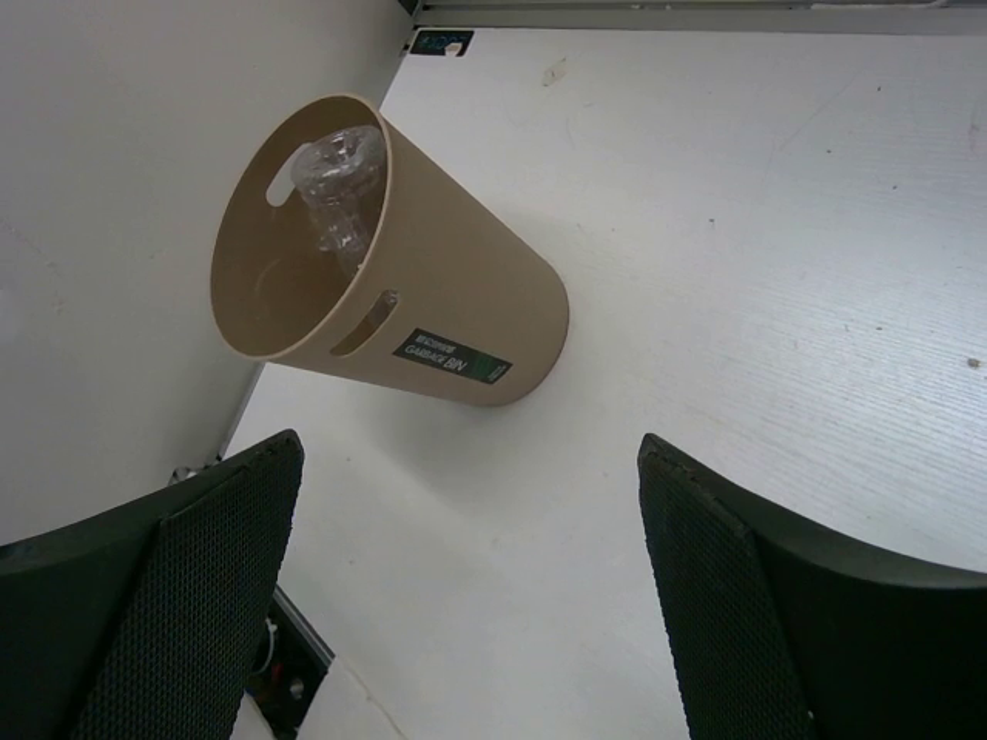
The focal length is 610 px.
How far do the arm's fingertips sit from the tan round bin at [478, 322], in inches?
about 11.8 in
